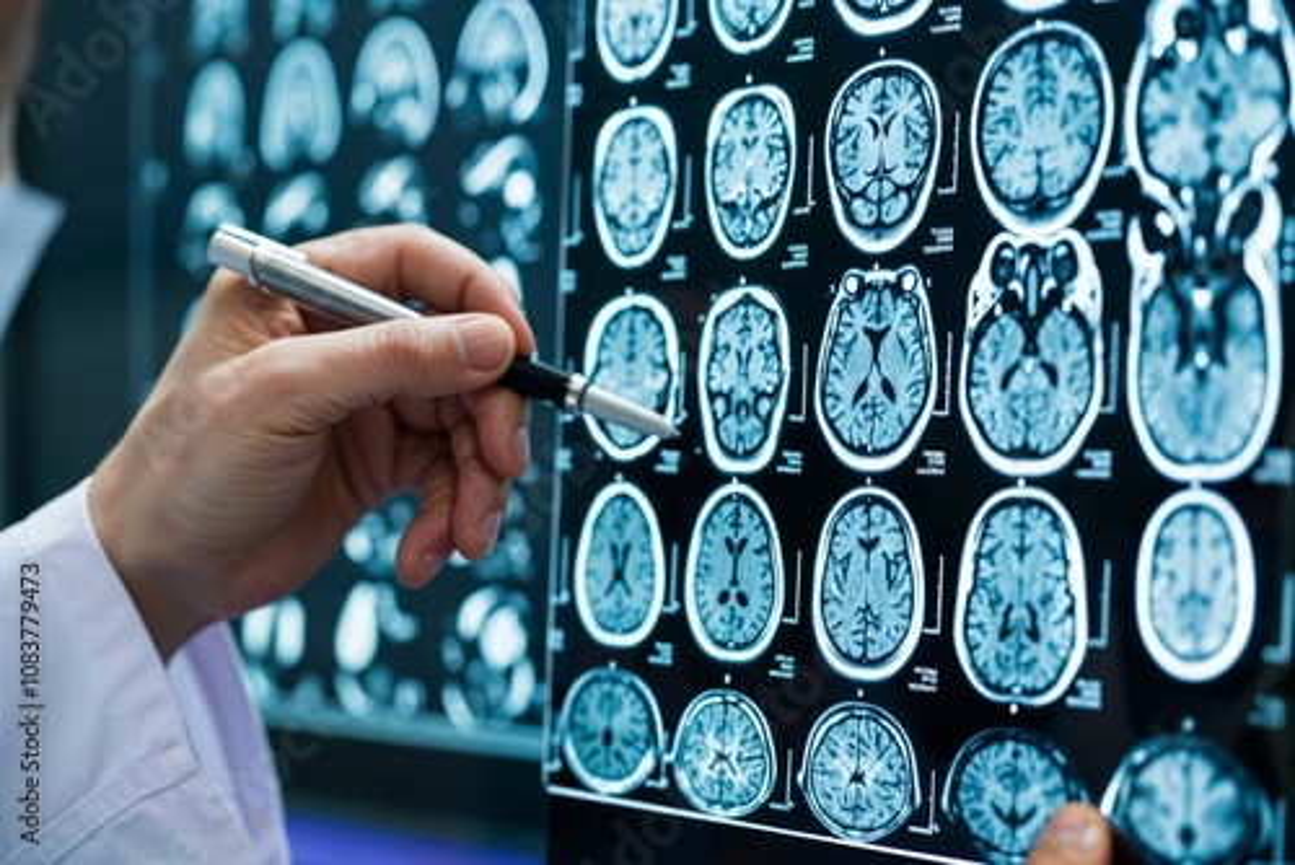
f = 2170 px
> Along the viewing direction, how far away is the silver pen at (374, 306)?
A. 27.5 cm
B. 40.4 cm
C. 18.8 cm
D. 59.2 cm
D
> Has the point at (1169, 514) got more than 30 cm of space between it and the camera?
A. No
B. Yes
B
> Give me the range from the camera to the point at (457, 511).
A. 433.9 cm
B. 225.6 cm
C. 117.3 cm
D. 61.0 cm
D
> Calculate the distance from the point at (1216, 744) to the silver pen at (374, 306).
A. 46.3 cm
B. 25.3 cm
B
